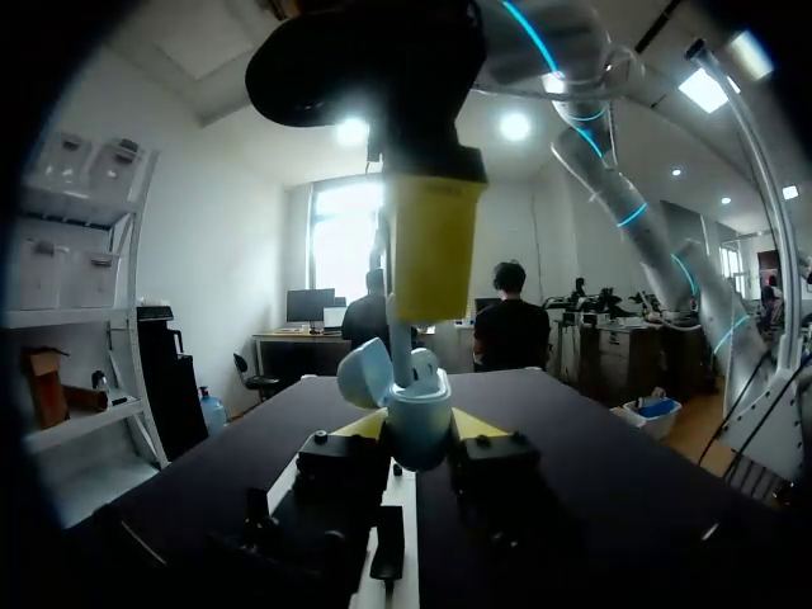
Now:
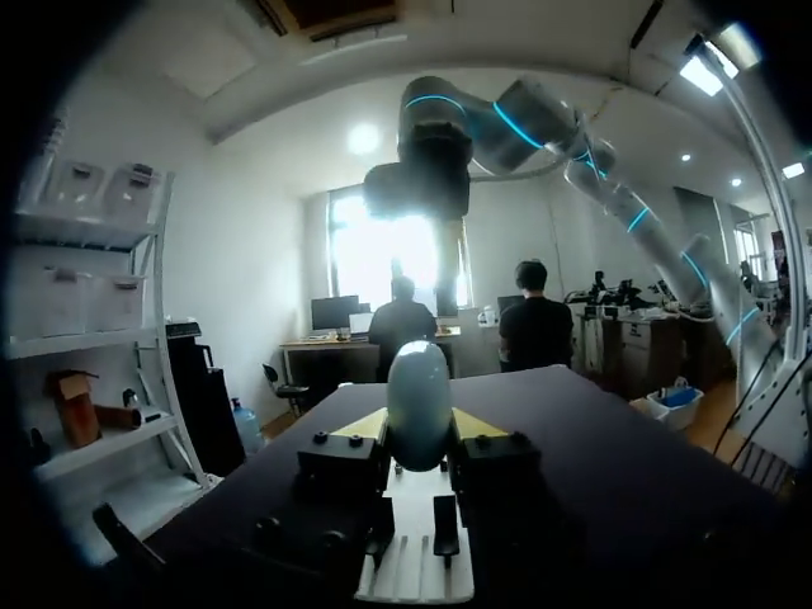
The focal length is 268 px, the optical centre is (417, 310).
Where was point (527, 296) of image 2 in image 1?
[503, 298]
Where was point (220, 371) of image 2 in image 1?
[189, 357]
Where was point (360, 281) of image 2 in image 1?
[337, 274]
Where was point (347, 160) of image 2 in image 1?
[334, 151]
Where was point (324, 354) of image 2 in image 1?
[296, 347]
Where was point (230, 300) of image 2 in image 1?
[205, 285]
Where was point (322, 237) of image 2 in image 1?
[303, 229]
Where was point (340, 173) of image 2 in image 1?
[326, 164]
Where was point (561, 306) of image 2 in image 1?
[539, 310]
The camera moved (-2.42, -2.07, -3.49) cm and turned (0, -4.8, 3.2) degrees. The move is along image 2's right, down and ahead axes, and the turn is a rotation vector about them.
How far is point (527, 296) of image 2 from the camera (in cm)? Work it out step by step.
Match in image 1: (503, 298)
Lens distortion: small
Corrected for the turn = (503, 298) rotated by (0, 4.8, -3.2) degrees = (528, 292)
Shift in y = 292 - 296 = -4 px, too small to triangulate
Estimated depth: about 158.2 cm
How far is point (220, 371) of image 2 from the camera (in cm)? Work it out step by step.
Match in image 1: (189, 357)
Lens distortion: too large to triangulate
Estimated depth: about 123.6 cm
